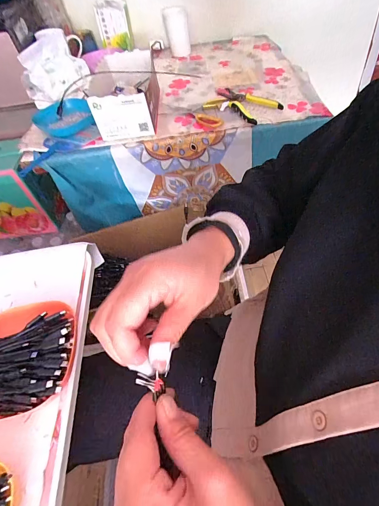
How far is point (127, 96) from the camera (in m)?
0.66
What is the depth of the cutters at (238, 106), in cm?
71.0
